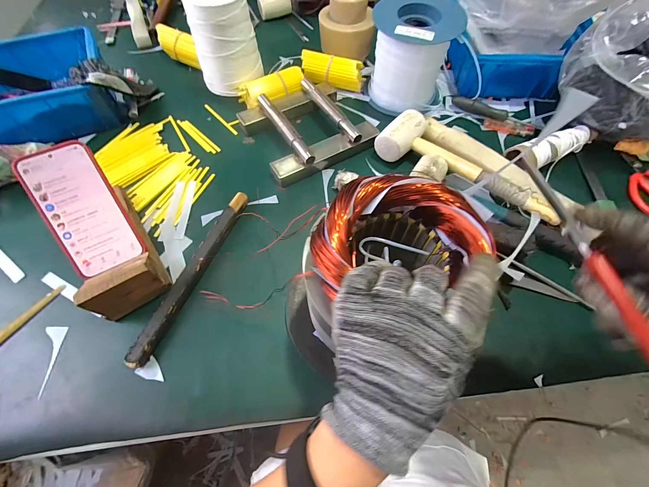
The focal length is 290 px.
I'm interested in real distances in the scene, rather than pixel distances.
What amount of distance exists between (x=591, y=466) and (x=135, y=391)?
3.976 ft

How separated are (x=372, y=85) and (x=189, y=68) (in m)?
0.395

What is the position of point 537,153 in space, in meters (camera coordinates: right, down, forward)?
(0.335, -0.141, 0.459)

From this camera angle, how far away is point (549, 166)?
478 millimetres

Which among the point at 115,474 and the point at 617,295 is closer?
the point at 617,295

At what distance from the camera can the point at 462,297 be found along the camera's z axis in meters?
0.174

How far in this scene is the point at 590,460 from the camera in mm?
848

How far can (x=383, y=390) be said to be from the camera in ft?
0.560

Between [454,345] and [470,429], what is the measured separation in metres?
1.020

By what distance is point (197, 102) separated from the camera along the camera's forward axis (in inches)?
22.91

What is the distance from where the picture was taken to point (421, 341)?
6.42 inches

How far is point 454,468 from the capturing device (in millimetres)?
454

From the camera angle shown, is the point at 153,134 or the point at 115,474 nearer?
the point at 153,134

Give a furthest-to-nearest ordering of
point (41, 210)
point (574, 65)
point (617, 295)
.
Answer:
point (574, 65) > point (41, 210) > point (617, 295)

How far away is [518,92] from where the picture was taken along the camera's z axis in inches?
22.95

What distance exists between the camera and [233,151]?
0.518 meters

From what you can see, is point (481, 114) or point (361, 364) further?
point (481, 114)

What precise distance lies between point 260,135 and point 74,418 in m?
0.477

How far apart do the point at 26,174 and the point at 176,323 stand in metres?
0.253

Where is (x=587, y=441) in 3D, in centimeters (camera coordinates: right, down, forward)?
(77.1, 58.1, 85.6)

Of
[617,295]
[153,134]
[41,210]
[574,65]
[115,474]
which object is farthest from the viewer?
[115,474]

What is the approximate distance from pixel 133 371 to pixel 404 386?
1.093ft

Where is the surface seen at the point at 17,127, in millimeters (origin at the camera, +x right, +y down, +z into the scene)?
(-504, -191, 479)
